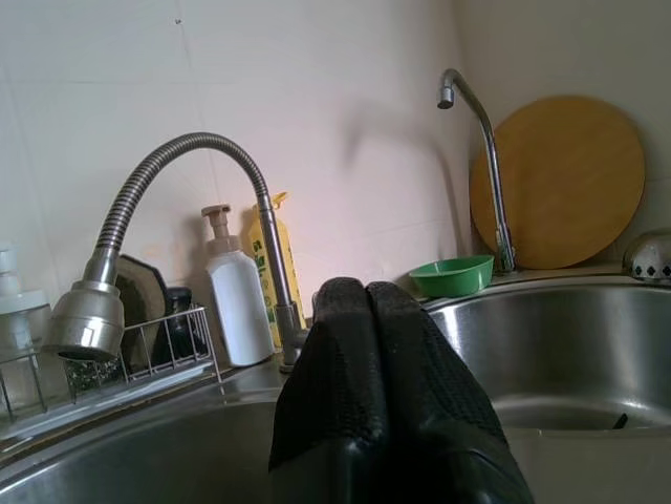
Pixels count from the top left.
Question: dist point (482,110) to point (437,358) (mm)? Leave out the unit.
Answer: 691

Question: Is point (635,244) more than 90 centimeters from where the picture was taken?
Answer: Nope.

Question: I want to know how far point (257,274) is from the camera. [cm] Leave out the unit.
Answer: 48.6

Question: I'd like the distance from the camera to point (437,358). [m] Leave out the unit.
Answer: 0.066

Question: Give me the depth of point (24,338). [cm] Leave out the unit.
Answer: 38.4

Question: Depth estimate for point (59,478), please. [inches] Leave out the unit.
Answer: 13.4

